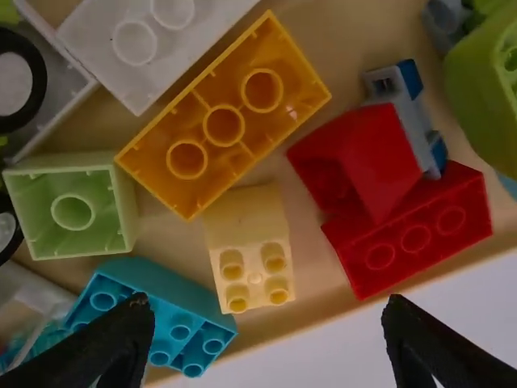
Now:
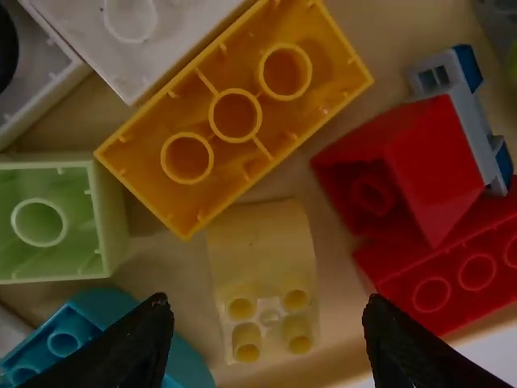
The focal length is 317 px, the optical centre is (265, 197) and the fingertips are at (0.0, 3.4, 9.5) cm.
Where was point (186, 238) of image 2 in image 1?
[188, 220]
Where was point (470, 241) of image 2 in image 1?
[408, 216]
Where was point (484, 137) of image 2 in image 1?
[422, 135]
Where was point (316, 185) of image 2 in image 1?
[291, 171]
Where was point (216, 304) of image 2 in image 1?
[212, 269]
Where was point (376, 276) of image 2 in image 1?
[336, 244]
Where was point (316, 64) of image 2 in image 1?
[287, 81]
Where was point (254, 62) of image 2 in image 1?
[237, 81]
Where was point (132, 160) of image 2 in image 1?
[144, 162]
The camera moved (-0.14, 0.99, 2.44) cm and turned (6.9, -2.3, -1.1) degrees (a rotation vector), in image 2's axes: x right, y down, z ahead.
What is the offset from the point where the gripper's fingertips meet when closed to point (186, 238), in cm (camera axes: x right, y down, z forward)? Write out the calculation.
In image 1: (188, 220)
Lens distortion: small
Corrected for the turn = (188, 220) rotated by (-6.9, 2.3, 1.1) degrees = (199, 257)
Parallax in y = 257 - 238 = 19 px
Pixels from centre = 257 - 197 = 60 px
Depth = (focal length * move down - pixels from centre * move ahead) / parallax = (317 * 0.99 - 60 * 2.44) / 19 = (313.83 - 146.4) / 19 = 167.43 / 19 = 8.8 cm
Right of the camera = (x - centre x) * depth / focal length = (186 - 265) * 8.8 / 317 = -2.2 cm
Down from the camera = (y - centre y) * depth / focal length = (238 - 197) * 8.8 / 317 = 1.1 cm
Offset = (right, down, depth) - fingertips = (-2.2, 1.1, 8.8) - (0.0, 3.4, 9.5) = (-2.2, -2.3, -0.7) cm
Between the fingers? no
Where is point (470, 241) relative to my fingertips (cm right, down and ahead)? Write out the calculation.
In image 1: (408, 216)
Lens distortion: small
Corrected for the turn = (408, 216) rotated by (-6.9, 2.3, 1.1) degrees = (425, 259)
Parallax in x = 425 - 470 = -45 px
Pixels from centre = 425 - 265 = 160 px
Depth = (focal length * move right - pixels from centre * move ahead) / parallax = (317 * (-0.14) - 160 * 2.44) / (-45) = (-44.38 - 390.4) / (-45) = -434.78 / (-45) = 9.7 cm
Right of the camera = (x - centre x) * depth / focal length = (470 - 265) * 9.7 / 317 = 6.3 cm
Down from the camera = (y - centre y) * depth / focal length = (241 - 197) * 9.7 / 317 = 1.3 cm
Offset = (right, down, depth) - fingertips = (6.3, 1.3, 9.7) - (0.0, 3.4, 9.5) = (6.3, -2.1, 0.2) cm
Between the fingers? no
